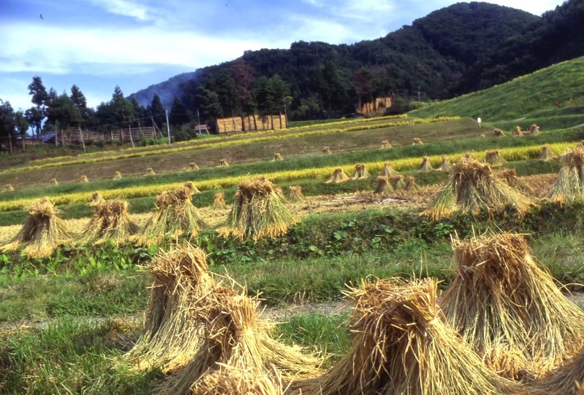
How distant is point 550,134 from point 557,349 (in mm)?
26041

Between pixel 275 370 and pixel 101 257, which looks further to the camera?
pixel 101 257

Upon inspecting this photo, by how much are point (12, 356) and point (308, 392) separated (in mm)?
3417

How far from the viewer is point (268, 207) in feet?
37.6

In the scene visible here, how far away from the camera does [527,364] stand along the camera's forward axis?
3506mm

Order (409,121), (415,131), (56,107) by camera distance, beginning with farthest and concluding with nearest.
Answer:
(56,107) → (409,121) → (415,131)

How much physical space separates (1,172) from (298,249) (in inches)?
1513

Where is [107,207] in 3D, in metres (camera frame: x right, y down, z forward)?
(-4.90, 0.27, 13.73)

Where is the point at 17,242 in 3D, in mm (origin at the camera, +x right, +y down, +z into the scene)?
(-7286, 1198, 13703)

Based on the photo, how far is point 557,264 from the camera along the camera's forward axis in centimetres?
667

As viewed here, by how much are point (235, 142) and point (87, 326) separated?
37.6m

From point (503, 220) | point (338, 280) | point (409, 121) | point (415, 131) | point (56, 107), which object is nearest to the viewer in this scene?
point (338, 280)

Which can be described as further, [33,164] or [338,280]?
[33,164]

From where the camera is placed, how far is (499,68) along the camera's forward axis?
255 ft

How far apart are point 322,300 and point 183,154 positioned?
3283 centimetres

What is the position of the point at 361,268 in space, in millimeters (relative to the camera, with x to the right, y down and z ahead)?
(989, 1008, 7316)

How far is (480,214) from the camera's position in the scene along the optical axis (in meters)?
10.8

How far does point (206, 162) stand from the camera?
35875 millimetres

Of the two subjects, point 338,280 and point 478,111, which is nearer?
point 338,280

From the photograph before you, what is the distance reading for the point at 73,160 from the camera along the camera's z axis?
4450cm

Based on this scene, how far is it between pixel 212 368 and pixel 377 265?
4.66 metres

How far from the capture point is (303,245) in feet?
35.0

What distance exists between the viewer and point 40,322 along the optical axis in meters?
6.71
